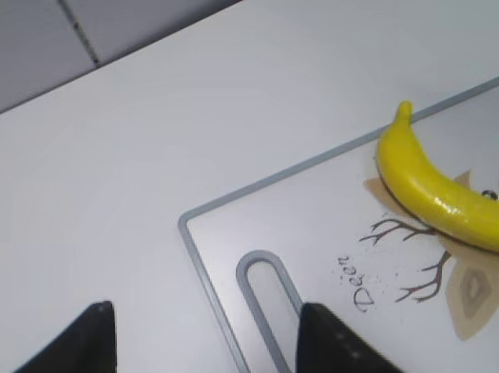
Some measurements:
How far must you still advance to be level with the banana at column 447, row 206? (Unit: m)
About 0.222 meters
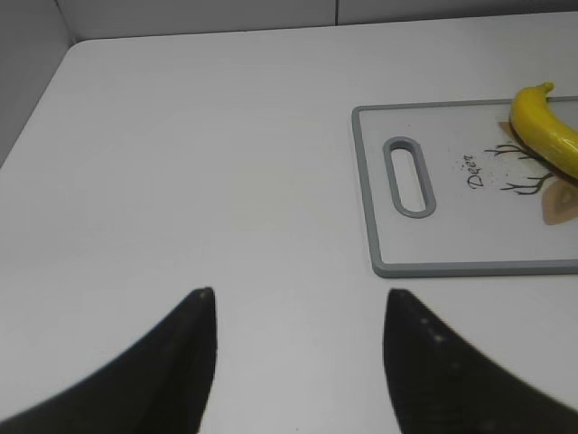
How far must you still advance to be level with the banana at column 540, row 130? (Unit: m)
About 0.339 meters
